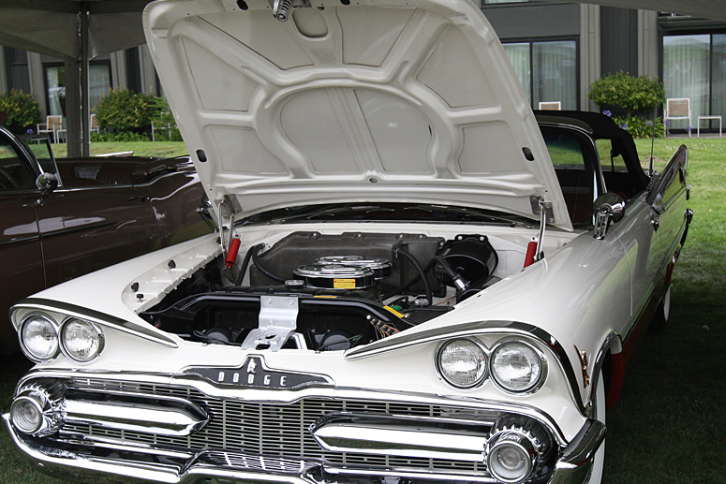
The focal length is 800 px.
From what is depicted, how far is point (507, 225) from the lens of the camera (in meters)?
3.49

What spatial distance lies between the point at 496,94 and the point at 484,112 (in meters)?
0.13

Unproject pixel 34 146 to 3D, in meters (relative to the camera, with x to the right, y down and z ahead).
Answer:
(-1.89, -0.55, 4.70)

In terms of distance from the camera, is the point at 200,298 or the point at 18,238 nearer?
the point at 200,298

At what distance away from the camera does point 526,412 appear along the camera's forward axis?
2156 mm

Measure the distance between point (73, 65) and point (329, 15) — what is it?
595cm

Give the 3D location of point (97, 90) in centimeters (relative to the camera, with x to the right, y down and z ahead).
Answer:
(-621, -355, 1914)

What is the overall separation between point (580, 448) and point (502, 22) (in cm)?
1474

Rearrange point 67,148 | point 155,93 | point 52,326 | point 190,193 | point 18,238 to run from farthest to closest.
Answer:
point 155,93
point 67,148
point 190,193
point 18,238
point 52,326

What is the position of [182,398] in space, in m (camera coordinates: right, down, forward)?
(-0.54, 0.47, 2.42)

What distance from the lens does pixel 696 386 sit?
4033 mm

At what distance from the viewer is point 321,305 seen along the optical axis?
272cm

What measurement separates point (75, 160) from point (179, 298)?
344cm

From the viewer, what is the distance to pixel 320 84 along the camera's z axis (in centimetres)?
303

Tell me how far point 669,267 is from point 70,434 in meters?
3.53

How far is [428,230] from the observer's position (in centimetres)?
358

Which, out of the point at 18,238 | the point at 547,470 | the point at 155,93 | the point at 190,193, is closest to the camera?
the point at 547,470

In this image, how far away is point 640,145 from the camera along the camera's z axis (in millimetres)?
12138

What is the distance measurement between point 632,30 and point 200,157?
13776mm

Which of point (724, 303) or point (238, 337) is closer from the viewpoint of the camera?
point (238, 337)

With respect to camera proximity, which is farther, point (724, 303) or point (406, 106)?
point (724, 303)

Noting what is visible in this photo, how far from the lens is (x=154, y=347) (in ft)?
8.38

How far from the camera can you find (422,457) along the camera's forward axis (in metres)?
2.19
